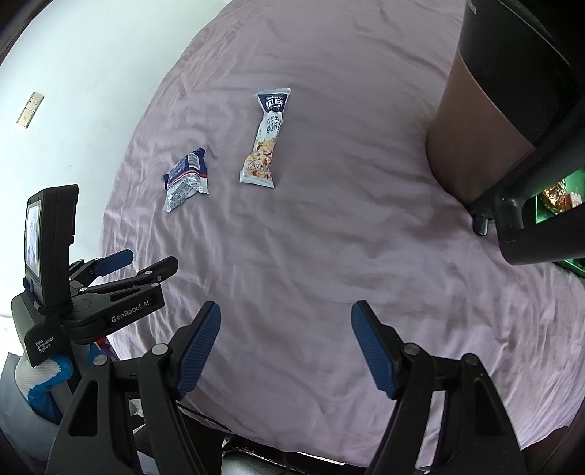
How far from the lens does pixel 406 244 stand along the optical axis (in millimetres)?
192

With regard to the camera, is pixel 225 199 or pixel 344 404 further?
pixel 225 199

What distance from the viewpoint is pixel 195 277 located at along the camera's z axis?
0.883 feet

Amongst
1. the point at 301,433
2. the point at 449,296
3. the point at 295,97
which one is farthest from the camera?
the point at 295,97

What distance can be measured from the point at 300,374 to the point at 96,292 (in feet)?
0.665

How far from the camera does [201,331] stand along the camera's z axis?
89 mm

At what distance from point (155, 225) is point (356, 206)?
0.297 metres

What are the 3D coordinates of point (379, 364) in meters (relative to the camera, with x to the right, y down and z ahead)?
(0.037, 0.047, 0.075)

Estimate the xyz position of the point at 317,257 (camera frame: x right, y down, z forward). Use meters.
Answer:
(0.032, 0.012, 0.222)

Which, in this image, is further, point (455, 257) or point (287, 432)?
point (287, 432)

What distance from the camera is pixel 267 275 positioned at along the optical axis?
23.7cm

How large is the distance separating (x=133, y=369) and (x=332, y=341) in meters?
0.178

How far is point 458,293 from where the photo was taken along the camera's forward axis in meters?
0.165

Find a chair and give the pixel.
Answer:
[519, 121]

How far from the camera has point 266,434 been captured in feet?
0.664

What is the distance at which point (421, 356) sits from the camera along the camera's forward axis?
6.5 cm

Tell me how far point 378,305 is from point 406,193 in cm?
11.5

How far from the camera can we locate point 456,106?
0.377 ft
